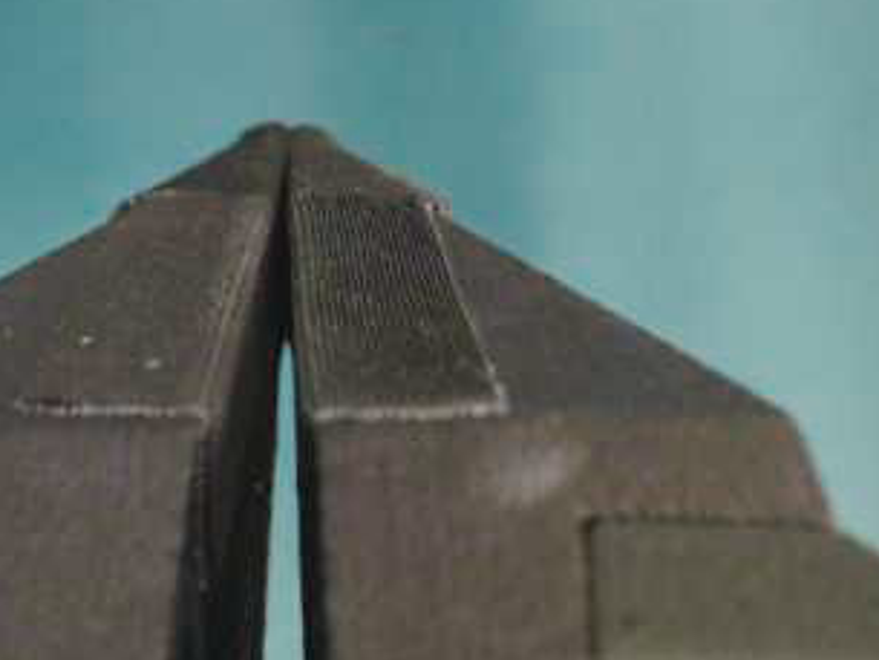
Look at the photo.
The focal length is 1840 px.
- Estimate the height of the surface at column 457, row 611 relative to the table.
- 8.0 inches.
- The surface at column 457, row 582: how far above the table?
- 8.0 inches.
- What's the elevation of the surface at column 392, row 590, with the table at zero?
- 8.0 inches.
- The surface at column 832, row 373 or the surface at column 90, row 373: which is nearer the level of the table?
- The surface at column 832, row 373.
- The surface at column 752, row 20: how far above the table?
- 0.0 inches.
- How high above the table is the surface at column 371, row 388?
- 7.6 inches.
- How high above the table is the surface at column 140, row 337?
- 7.2 inches.
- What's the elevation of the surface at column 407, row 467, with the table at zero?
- 7.8 inches.
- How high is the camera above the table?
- 10.7 inches.
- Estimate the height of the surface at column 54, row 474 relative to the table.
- 7.8 inches.
